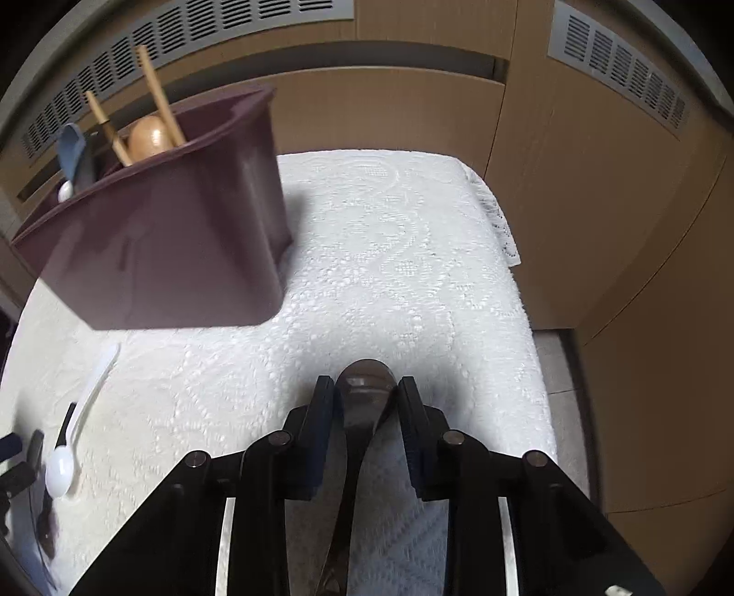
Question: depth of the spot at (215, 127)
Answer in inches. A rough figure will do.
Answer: 4 in

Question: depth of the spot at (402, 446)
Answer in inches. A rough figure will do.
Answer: 5 in

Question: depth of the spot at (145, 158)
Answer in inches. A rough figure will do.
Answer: 4 in

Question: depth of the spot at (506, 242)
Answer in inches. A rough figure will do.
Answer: 12 in

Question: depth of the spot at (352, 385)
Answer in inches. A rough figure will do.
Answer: 5 in

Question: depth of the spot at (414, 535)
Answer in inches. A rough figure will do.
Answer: 4 in

